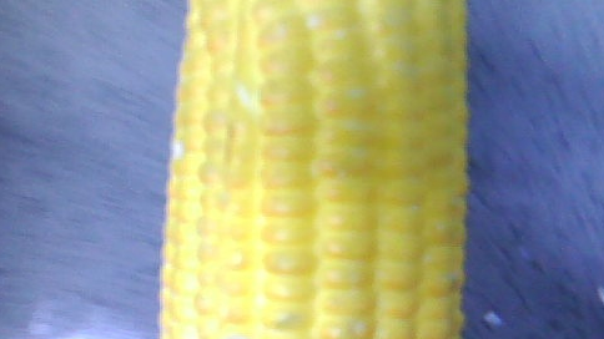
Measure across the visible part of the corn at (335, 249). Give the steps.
Physical size ≈ 4.3 cm
Opposite edges: (163, 245), (462, 252)
Apparent size = √((462 - 163)² + (252 - 245)²) = 299 px
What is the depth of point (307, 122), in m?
0.077
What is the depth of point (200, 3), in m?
0.087
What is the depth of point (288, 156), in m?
0.077
